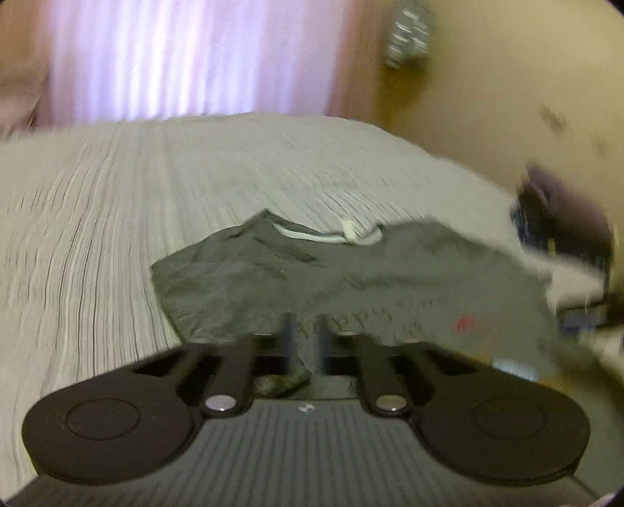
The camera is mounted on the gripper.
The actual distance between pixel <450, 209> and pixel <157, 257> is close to 550 millimetres.
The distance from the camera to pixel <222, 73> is 1367 millimetres.
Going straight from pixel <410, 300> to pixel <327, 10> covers 1877 millimetres.
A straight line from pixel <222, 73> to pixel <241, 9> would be 407 millimetres long.
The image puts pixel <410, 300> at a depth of 286 millimetres.
